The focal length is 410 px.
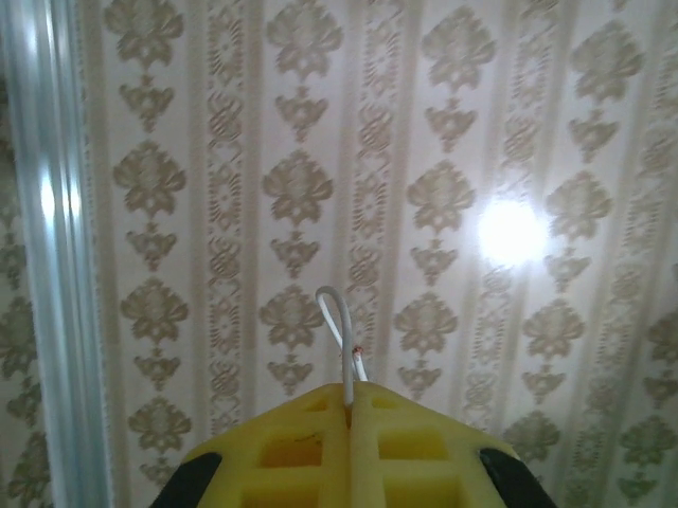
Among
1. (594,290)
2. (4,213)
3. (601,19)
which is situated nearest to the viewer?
(4,213)

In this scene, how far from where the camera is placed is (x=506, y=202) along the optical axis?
411mm

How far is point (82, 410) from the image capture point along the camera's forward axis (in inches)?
16.50

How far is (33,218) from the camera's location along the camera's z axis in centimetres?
35.9

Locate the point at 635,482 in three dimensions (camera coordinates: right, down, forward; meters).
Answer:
(0.353, 0.275, 0.494)

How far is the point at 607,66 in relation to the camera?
38.3cm

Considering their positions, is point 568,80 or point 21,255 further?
point 568,80

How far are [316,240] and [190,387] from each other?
214mm

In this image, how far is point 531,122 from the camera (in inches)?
15.47

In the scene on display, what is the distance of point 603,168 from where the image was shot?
1.332ft

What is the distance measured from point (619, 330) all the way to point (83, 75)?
59.4 centimetres

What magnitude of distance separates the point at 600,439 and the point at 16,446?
1.988 ft

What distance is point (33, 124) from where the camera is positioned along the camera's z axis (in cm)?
34.5

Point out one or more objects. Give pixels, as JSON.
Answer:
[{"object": "thin white cable", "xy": [341, 337]}]

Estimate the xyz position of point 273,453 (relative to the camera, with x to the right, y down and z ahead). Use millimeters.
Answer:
(-12, 35, 73)

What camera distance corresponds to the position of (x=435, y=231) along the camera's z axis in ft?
1.364

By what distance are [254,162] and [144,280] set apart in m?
0.165

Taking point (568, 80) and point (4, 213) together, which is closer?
point (4, 213)
